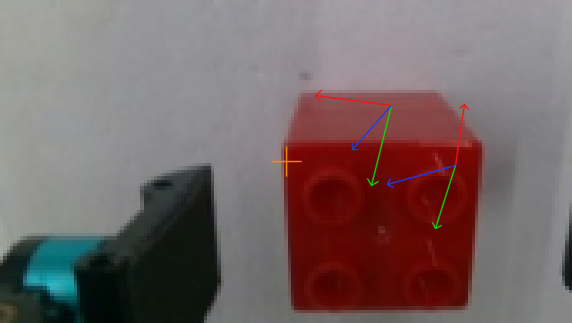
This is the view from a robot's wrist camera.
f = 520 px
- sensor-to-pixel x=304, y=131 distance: 86 mm
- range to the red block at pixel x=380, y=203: 80 mm
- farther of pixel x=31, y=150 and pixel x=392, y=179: pixel x=31, y=150
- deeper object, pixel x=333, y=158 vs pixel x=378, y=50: pixel x=378, y=50
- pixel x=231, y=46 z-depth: 115 mm
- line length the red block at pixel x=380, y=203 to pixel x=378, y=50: 45 mm
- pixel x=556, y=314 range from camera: 130 mm
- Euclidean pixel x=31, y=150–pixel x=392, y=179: 89 mm
